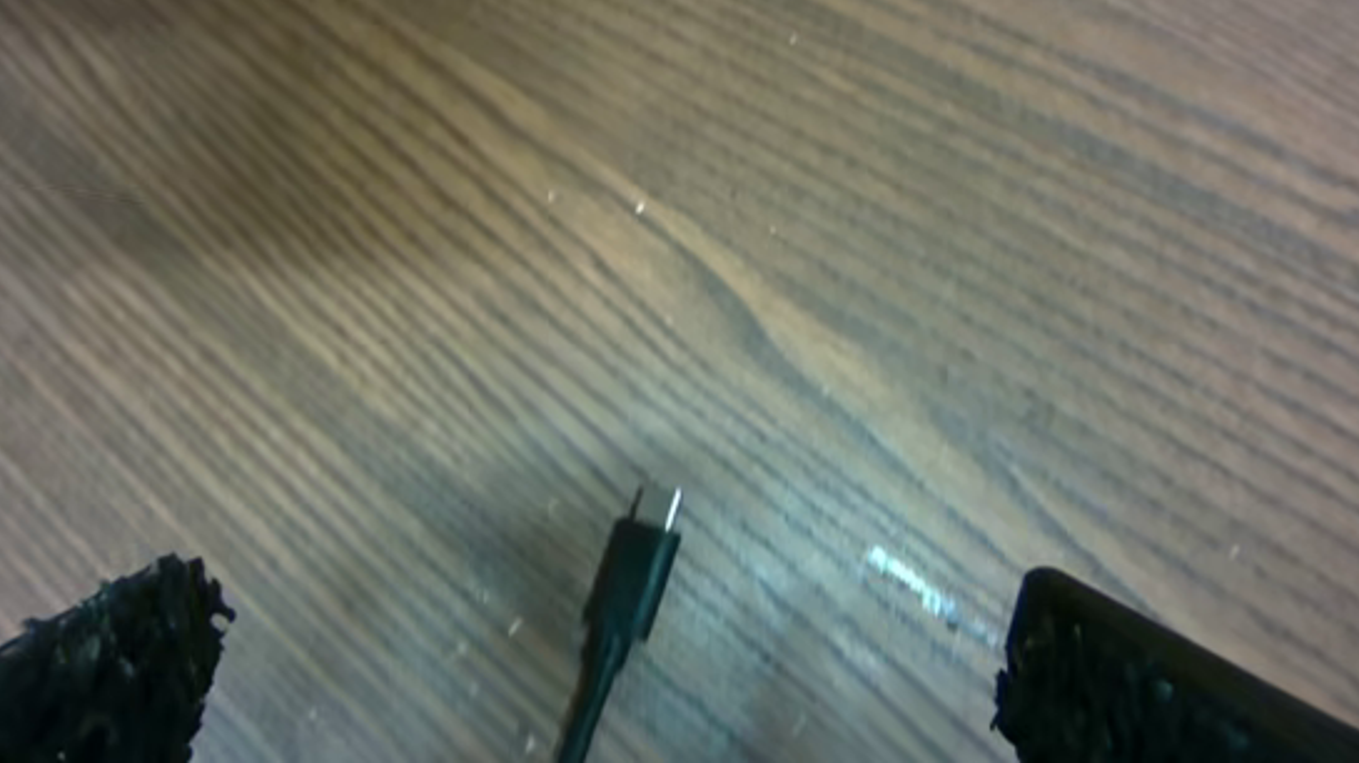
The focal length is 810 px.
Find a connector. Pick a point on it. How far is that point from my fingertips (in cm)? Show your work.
Where the fingertips would meet: pixel (619, 607), depth ~ 9.5 cm
Connector: pixel (642, 547), depth ~ 14.9 cm
Ahead = object depth - fingertip depth = 14.9 - 9.5 = 5.4 cm
Right of the fingertips ~ 0.4 cm
Down from the fingertips ~ 0.9 cm
Straight-line distance = sqrt(ahead**2 + right**2 + down**2) = sqrt(5.4**2 + 0.4**2 + 0.9**2) = 5.5 cm
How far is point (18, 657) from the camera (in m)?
0.067
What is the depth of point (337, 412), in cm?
16.0
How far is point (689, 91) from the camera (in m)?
0.188
